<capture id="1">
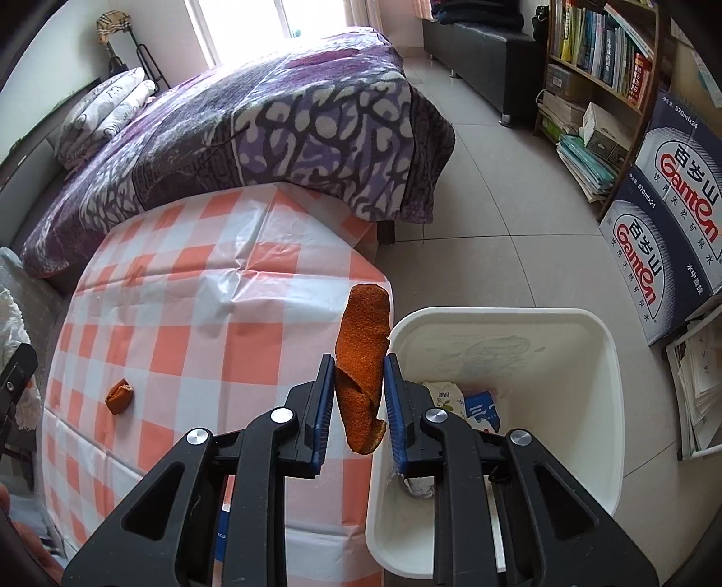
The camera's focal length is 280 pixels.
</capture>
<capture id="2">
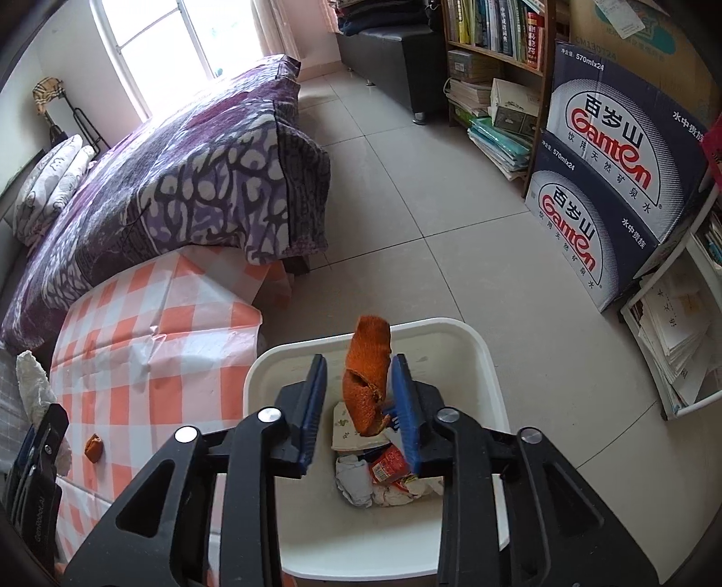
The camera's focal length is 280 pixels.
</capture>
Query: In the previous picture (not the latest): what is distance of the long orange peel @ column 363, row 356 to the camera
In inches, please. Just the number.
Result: 5
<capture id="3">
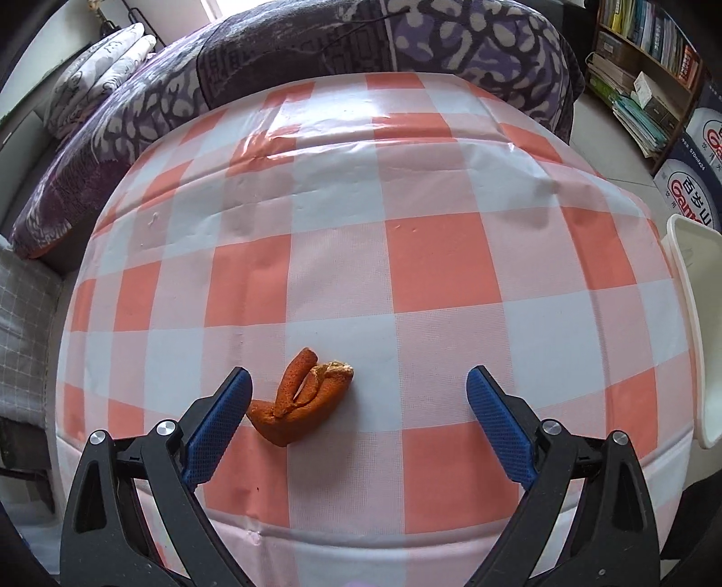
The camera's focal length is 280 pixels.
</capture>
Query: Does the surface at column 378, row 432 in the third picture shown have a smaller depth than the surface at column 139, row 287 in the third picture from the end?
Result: Yes.
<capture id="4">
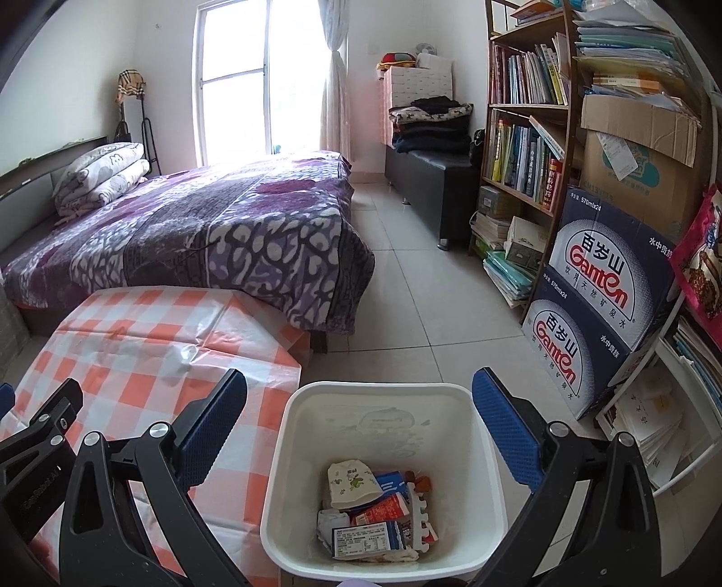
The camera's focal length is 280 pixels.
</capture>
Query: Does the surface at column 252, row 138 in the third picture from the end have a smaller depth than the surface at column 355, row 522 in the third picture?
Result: No.
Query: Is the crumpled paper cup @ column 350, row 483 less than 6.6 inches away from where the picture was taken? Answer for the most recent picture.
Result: No.
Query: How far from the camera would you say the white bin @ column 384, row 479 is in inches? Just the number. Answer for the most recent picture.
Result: 16
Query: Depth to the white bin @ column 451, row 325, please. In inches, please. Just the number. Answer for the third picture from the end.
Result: 9
